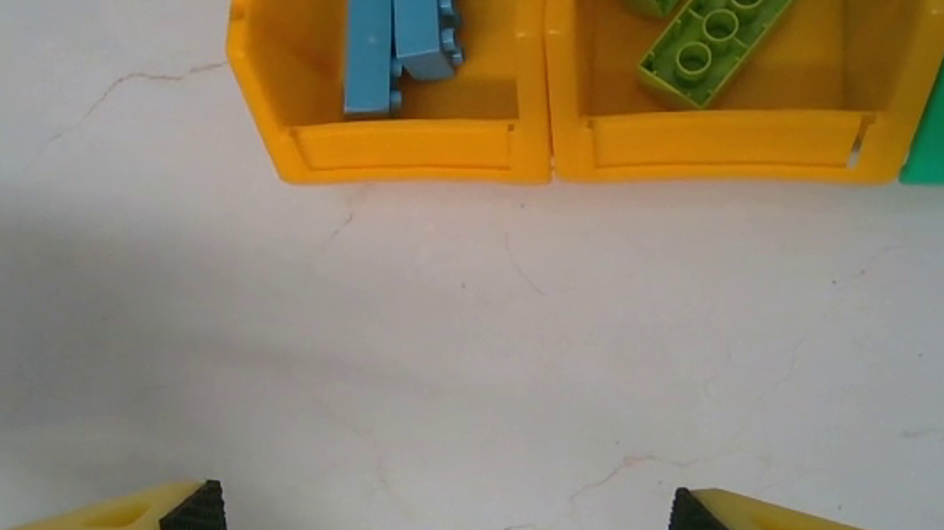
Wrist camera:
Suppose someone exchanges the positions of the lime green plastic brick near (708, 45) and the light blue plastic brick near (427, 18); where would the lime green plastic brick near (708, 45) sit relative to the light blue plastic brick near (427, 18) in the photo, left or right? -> left
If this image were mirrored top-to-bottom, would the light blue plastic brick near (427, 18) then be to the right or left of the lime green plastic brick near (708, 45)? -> left
